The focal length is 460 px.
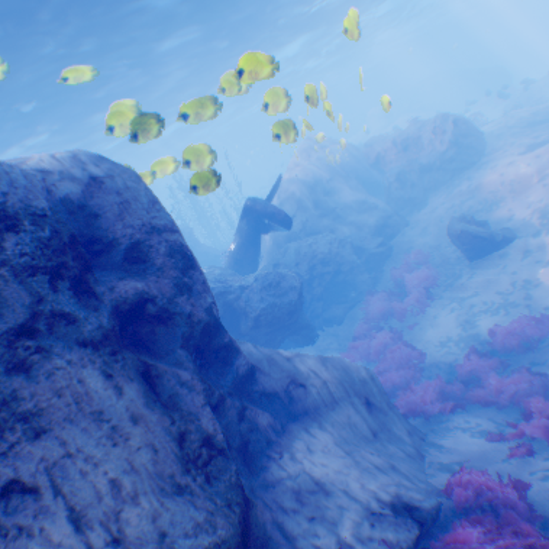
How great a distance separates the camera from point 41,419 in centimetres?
437

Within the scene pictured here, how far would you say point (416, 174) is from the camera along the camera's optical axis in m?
22.4

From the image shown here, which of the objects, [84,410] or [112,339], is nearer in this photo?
[84,410]

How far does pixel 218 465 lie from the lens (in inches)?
210

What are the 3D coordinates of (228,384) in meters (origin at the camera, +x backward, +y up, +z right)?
(-7.57, -1.80, -0.77)

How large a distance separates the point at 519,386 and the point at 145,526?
30.9ft

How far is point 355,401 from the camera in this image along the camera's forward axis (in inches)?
349

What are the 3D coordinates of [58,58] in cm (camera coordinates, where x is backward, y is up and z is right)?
(-1864, 886, -889)

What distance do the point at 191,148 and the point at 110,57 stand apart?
1619cm

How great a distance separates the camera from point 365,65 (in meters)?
72.9

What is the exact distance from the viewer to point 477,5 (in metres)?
69.3

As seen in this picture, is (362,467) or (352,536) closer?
(352,536)

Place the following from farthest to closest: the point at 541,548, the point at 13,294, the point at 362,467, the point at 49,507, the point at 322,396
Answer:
the point at 322,396 → the point at 362,467 → the point at 541,548 → the point at 13,294 → the point at 49,507

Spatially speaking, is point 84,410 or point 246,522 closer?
point 84,410

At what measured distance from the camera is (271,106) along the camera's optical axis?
909cm

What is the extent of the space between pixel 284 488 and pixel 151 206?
4.62 m

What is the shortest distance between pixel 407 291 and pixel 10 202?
47.7 feet

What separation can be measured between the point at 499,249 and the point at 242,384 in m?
11.7

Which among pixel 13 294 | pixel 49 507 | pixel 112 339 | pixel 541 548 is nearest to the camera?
pixel 49 507

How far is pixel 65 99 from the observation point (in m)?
23.3

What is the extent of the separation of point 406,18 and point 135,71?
3730cm

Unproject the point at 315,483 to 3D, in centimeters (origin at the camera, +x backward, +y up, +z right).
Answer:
(-693, -310, 59)

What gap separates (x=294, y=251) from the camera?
18.5 m
